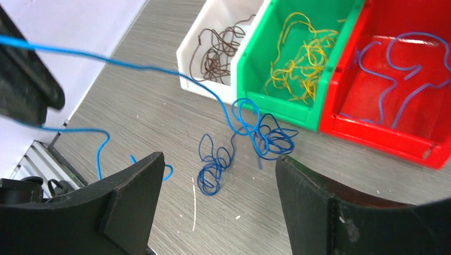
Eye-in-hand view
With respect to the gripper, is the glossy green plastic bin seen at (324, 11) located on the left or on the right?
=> right
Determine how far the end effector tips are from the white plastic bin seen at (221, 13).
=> approximately 35.0 cm
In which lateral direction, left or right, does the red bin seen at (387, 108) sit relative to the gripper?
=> right
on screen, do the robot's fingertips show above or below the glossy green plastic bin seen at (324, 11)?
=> below
